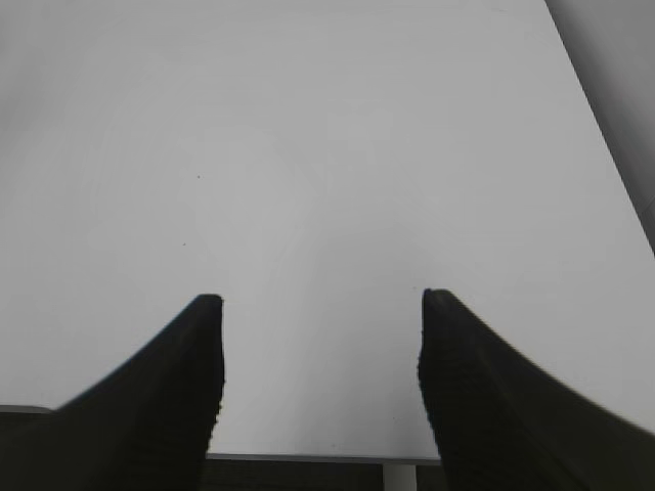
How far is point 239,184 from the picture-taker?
431mm

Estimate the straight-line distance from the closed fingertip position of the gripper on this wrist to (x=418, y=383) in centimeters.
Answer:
24.0

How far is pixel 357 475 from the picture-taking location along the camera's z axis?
1.082 feet

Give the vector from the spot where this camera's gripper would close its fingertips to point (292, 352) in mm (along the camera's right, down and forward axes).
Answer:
(-25, 61, 226)

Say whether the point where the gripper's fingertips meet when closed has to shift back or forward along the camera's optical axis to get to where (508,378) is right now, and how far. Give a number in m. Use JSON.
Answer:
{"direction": "back", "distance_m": 0.040}

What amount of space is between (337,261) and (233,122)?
179mm

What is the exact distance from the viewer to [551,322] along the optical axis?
368 millimetres

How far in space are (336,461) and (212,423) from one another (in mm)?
234

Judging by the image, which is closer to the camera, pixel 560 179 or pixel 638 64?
pixel 560 179

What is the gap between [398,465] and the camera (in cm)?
32.3

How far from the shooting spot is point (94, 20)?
0.555m

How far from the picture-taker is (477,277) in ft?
1.270

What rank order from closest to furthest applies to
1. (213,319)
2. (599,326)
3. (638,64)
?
(213,319) < (599,326) < (638,64)

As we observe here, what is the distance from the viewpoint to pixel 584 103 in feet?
1.667

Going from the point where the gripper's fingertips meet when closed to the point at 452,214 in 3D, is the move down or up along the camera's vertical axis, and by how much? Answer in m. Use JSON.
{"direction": "up", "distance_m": 0.036}

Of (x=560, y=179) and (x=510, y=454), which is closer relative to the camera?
(x=510, y=454)

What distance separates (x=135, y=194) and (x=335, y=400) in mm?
235

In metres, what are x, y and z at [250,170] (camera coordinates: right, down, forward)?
(-0.070, -0.050, 0.441)

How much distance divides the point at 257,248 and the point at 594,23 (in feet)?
1.539

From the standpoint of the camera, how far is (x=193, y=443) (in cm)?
9.6

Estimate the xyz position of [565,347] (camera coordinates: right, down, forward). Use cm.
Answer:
(16.6, 8.5, 35.7)

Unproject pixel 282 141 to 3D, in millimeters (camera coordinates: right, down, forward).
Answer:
(-43, -79, 463)

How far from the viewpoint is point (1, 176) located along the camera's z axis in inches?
16.74

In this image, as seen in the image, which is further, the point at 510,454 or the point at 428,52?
the point at 428,52

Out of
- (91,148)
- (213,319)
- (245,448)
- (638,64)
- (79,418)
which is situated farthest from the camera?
(638,64)

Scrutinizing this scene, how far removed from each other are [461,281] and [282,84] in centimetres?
26.8

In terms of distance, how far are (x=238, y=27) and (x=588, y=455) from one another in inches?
22.55
